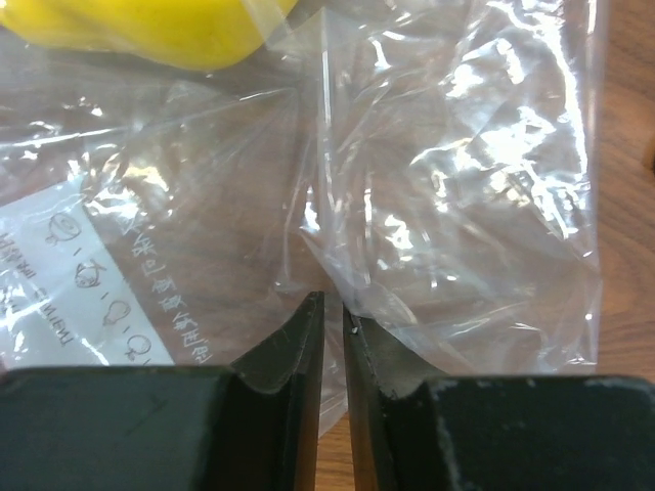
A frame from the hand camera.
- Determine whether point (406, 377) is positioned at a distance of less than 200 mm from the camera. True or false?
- True
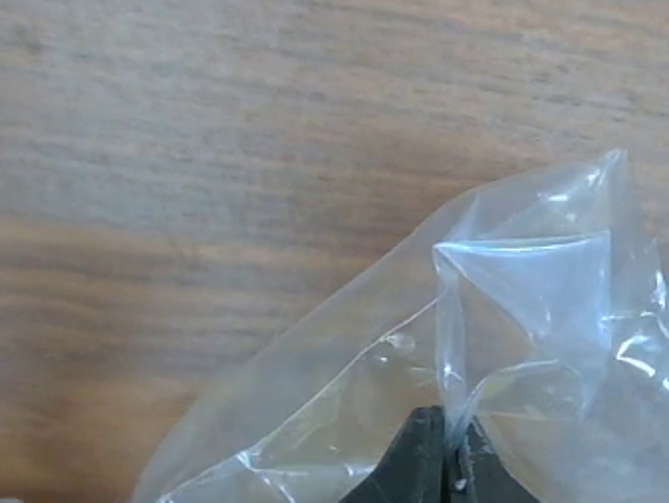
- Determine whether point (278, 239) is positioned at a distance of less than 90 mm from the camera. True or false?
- False
